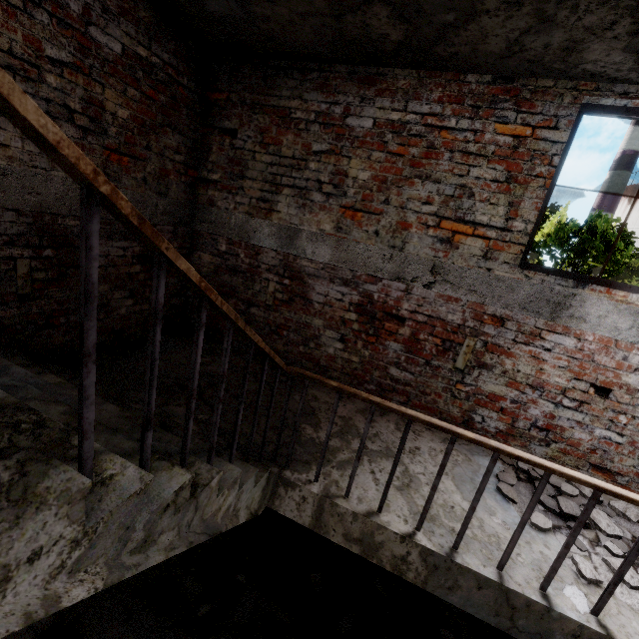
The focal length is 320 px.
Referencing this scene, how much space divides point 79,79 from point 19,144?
723 mm

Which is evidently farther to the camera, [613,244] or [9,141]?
[613,244]

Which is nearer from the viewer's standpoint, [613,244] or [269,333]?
[269,333]

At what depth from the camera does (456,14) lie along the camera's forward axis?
215cm

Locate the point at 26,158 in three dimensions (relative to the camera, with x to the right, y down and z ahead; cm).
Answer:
(-218, -120, 238)

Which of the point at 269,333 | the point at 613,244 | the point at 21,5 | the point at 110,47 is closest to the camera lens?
the point at 21,5

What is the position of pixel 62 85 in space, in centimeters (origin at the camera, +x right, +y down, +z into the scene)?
(-197, -179, 245)

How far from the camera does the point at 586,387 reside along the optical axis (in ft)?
9.63

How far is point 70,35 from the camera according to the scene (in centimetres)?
240

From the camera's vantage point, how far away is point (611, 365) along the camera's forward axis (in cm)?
284

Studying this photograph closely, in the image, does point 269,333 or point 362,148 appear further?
point 269,333

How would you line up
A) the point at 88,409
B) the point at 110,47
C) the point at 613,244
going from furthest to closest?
the point at 613,244
the point at 110,47
the point at 88,409

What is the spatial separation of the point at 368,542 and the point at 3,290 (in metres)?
3.31

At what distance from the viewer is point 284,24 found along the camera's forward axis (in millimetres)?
2701

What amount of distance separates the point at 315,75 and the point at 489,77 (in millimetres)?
1637

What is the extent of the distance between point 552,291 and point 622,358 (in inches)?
32.4

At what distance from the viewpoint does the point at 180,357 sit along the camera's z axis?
3688 mm

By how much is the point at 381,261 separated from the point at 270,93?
217cm

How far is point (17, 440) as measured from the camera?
33.0 inches

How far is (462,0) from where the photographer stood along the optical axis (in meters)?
2.03

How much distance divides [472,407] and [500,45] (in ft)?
10.2

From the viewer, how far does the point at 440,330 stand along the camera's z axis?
3.29 meters

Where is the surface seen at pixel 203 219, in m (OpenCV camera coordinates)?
(-1.46, -1.26, 4.02)
